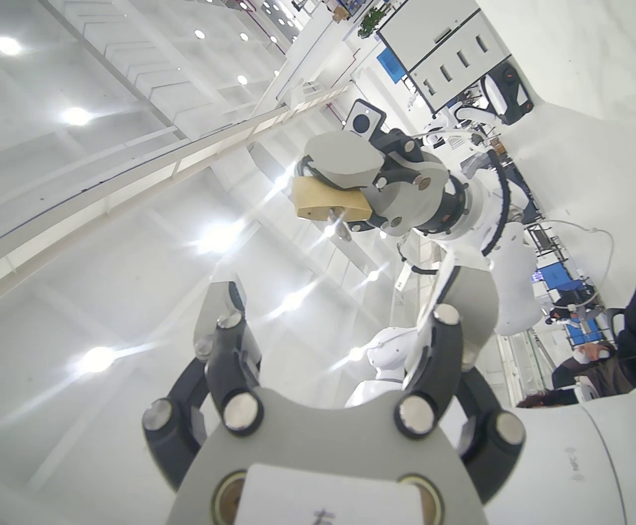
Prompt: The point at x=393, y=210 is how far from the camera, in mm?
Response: Roughly 197 millimetres from the viewpoint.

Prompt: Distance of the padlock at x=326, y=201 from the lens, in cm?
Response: Approximately 14.6 centimetres.

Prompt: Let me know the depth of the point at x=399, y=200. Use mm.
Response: Depth: 192 millimetres.

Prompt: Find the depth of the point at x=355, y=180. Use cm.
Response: That's 15.1 centimetres.

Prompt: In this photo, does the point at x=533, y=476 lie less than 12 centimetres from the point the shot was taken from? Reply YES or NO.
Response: NO.

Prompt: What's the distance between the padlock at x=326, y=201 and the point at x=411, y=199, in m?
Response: Approximately 0.091 metres.

